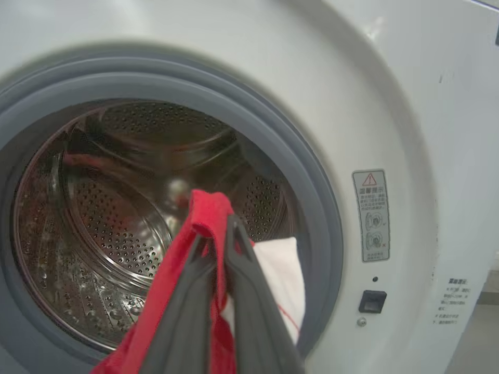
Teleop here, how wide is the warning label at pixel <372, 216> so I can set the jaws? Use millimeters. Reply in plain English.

Width-wise, the warning label at pixel <372, 216> comes in at 26 mm.

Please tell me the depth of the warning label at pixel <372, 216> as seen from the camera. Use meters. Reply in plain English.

The camera sees the warning label at pixel <372, 216> at a depth of 0.216 m.

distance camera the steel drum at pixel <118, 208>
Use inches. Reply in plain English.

In camera coordinates, the steel drum at pixel <118, 208> has a depth of 22.1 in.

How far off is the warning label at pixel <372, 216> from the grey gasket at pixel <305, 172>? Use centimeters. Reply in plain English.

Measured point to point, the grey gasket at pixel <305, 172> and the warning label at pixel <372, 216> are 7.4 cm apart.

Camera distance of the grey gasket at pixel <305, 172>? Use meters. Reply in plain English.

The grey gasket at pixel <305, 172> lies at roughly 0.204 m from the camera.

